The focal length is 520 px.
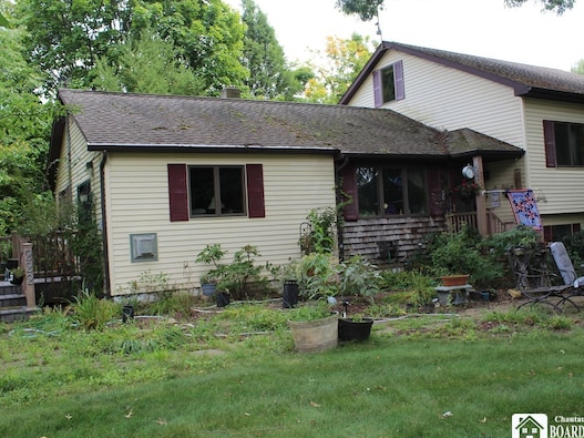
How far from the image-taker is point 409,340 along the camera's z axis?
253 inches

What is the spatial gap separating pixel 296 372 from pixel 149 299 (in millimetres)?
5686

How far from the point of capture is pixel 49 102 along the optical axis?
6552 mm

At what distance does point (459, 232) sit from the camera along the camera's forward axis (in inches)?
500

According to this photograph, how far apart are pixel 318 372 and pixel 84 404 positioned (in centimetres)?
211

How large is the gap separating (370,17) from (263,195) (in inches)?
167

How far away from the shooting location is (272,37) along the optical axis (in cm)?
3630

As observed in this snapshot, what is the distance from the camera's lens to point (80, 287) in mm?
10570

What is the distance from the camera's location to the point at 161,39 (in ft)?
83.6

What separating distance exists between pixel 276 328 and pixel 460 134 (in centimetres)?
873

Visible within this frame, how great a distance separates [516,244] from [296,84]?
25.8 m

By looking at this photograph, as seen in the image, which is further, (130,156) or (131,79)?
(131,79)

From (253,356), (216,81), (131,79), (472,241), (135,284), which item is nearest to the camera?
(253,356)

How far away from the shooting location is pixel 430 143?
45.2 feet

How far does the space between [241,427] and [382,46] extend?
49.4 feet

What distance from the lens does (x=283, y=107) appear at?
14.9 m

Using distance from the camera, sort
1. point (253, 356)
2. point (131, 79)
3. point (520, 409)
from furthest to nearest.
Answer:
point (131, 79)
point (253, 356)
point (520, 409)

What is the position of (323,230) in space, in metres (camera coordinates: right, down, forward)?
(0.69, 0.24, 11.57)

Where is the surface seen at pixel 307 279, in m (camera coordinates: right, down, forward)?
(0.28, 1.11, 9.56)

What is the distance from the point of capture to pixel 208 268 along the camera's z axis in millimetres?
10812

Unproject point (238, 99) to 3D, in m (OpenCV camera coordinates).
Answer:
(-1.50, -3.39, 14.83)

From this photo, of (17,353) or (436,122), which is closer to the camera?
(17,353)

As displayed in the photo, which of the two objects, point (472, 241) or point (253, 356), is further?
point (472, 241)
